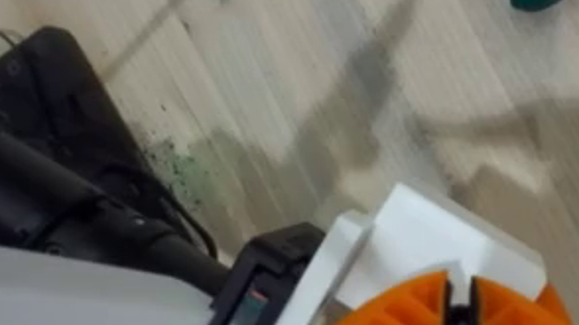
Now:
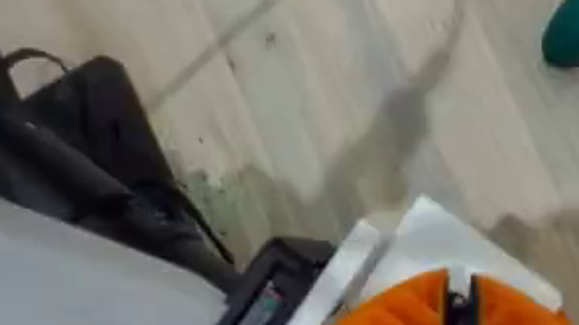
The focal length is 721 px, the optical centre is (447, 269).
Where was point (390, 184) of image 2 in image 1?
[362, 144]
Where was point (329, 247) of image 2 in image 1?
[311, 231]
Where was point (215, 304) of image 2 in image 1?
[202, 310]
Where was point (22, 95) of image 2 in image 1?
out of view
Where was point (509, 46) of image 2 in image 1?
out of view
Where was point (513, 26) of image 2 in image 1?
out of view
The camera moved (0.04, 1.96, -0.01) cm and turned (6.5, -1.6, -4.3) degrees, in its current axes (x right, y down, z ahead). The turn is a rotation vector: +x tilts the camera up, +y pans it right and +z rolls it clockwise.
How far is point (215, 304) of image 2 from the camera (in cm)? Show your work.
In image 1: (202, 310)
Lens distortion: small
Without the rotation = (202, 310) rotated by (-6.5, 1.6, 4.3) degrees = (216, 374)
Disparity in y = 374 - 304 = 70 px
Pixels from centre = 374 - 269 = 105 px
Depth = (focal length * move down - pixels from centre * move ahead) / disparity = (721 * 1.96 - 105 * (-0.01)) / 70 = (1413.16 - (-1.05)) / 70 = 1414.21 / 70 = 20.2 cm
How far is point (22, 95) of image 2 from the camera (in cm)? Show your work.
In image 1: out of view, so can't triangulate
Estimated depth ≈ 43.5 cm
